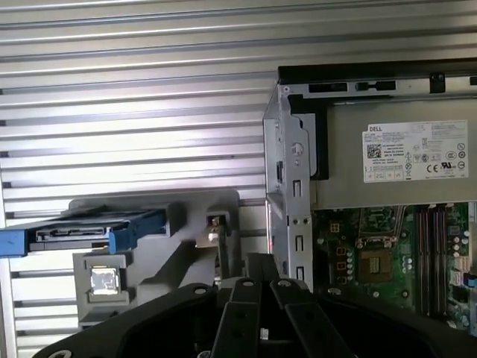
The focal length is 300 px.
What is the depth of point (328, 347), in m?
0.072
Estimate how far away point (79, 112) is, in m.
0.372
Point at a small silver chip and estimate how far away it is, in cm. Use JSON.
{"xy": [105, 277], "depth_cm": 36.4}
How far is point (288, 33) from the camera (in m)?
0.360
